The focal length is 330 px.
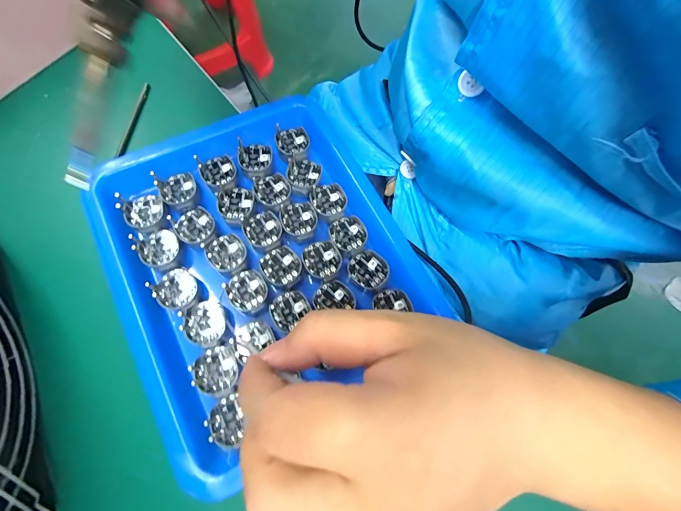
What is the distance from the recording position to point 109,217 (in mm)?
216

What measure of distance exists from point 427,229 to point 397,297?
12.4cm

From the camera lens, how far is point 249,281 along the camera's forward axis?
0.220 m

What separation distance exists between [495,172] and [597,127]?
0.064 metres

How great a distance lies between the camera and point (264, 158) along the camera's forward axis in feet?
0.822

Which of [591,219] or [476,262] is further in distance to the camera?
[476,262]

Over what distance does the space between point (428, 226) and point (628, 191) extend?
153 mm

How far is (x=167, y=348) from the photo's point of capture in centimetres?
20.8

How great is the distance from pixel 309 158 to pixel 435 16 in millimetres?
149

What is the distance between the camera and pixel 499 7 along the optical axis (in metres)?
0.173

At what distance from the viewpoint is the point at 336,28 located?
111.8 centimetres

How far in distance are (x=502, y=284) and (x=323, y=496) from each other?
240 millimetres

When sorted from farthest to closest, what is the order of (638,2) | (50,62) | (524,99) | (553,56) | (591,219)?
(50,62) → (591,219) → (524,99) → (553,56) → (638,2)

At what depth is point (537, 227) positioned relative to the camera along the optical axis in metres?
0.250

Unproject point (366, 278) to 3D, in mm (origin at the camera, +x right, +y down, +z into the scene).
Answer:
(18, 16, 224)

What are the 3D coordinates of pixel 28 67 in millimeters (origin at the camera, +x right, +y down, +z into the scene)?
(-249, -150, 263)

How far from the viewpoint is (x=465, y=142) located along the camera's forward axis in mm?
238

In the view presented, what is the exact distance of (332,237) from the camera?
233 millimetres

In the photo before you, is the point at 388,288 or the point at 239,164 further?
the point at 239,164

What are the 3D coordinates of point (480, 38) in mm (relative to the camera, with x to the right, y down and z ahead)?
(80, -125, 189)

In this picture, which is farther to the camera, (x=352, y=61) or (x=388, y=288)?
(x=352, y=61)

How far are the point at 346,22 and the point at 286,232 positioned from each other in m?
1.175

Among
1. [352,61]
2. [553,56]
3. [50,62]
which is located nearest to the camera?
[553,56]
